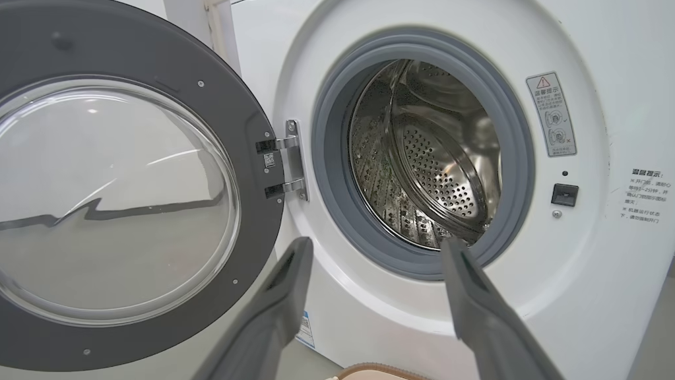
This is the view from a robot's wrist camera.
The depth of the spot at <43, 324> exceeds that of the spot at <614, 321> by 0.097 m.
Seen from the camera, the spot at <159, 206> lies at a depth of 0.439 m.
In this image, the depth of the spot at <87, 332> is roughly 0.415 m.
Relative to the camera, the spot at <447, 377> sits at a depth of 0.464 m.
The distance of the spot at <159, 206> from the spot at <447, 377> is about 0.483 m.
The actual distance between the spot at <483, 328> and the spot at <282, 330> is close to 0.048 m.
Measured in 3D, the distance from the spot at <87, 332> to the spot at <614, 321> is 0.619 m.
